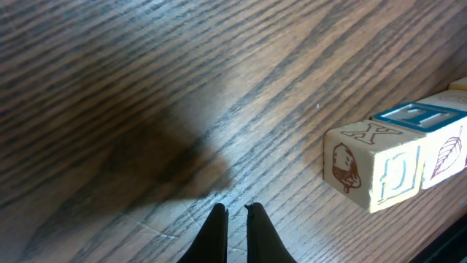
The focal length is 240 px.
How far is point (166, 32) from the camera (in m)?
0.08
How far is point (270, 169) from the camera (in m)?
0.11
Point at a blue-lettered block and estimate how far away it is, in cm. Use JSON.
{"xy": [438, 121], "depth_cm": 10.6}
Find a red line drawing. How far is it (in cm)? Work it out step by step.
Position in the image: (344, 163)
Opposite edges: (334, 147), (355, 188)
Size in pixels = sqrt((355 - 334)^2 + (188 - 147)^2) = 46 px
Physical size: about 2.0 cm
Depth = focal length * physical size / size in pixels = 240 * 2.0 / 46 = 10.4 cm
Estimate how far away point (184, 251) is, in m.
0.11
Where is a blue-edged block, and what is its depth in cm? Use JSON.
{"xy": [422, 117], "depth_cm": 11.2}
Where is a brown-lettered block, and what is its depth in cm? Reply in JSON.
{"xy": [373, 153], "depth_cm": 9.3}
